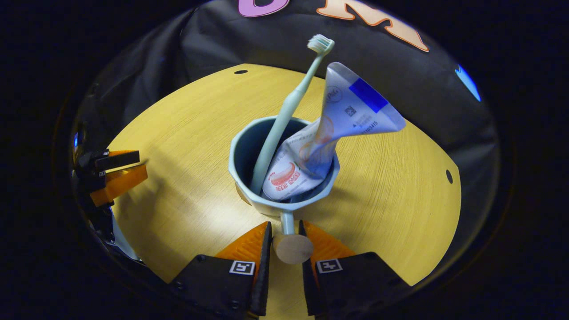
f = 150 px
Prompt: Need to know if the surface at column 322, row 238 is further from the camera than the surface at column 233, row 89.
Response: No.

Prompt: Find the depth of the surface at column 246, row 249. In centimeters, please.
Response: 8.2 cm.

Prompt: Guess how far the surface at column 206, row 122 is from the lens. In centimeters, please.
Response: 29.5 cm.

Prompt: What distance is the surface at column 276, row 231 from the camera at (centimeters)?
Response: 17.7 cm.

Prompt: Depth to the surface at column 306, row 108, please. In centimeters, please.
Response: 32.5 cm.

